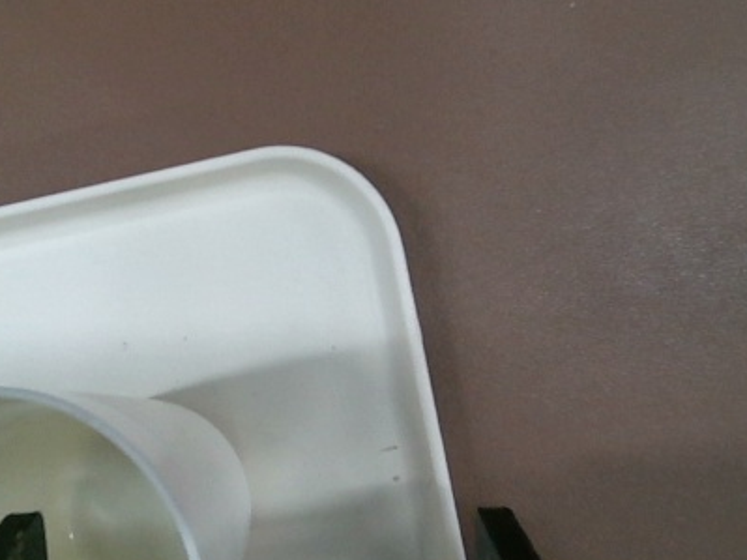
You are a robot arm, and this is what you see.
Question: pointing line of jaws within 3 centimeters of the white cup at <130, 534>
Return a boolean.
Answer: false

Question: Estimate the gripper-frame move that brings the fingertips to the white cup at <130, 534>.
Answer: 3.9 centimeters left; 2.2 centimeters down; 3.6 centimeters forward

